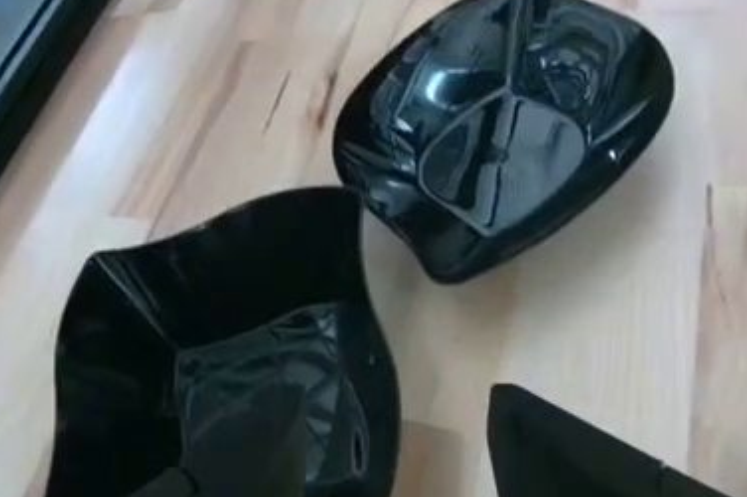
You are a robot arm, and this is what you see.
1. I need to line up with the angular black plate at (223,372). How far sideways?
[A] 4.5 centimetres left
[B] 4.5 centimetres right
A
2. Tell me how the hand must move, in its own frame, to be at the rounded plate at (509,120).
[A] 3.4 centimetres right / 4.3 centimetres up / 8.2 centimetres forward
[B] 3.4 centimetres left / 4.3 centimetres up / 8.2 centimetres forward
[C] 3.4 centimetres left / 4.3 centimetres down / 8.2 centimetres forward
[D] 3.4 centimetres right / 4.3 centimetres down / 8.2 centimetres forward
A
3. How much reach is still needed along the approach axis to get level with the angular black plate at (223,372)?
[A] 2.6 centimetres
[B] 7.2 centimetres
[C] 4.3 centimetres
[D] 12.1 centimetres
B
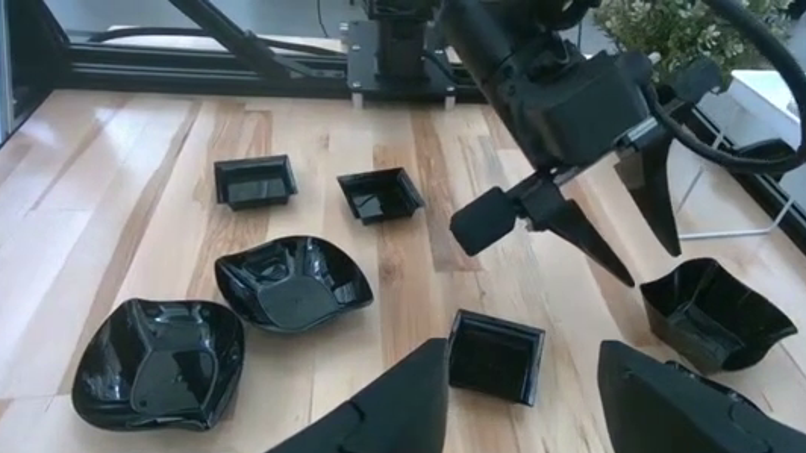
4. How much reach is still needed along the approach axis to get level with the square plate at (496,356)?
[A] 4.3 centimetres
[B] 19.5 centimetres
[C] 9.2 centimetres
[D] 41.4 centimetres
B
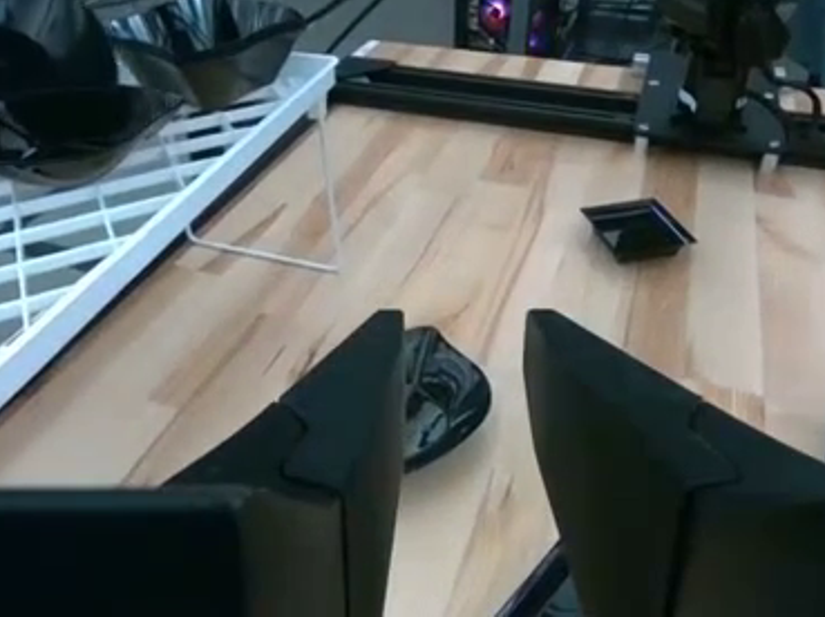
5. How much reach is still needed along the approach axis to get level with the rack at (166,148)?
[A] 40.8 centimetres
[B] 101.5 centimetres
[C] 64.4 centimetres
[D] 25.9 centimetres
D
